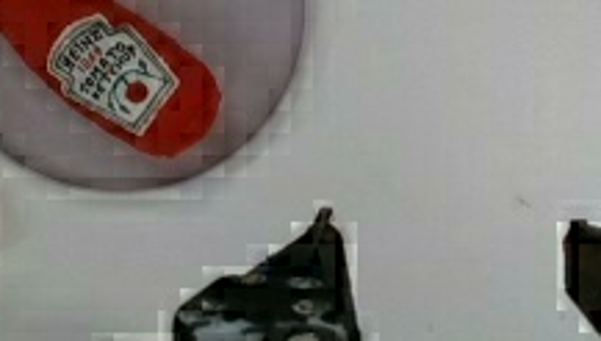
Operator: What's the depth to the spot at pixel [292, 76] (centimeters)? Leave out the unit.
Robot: 51.6
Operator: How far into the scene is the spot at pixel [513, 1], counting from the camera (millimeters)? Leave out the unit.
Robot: 522
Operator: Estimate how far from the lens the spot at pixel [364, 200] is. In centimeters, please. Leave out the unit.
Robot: 53.1
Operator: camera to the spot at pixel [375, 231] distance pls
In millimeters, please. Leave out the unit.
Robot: 534
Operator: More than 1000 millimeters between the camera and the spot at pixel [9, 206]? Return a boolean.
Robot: False
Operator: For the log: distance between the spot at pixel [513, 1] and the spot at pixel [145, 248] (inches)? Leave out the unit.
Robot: 10.8
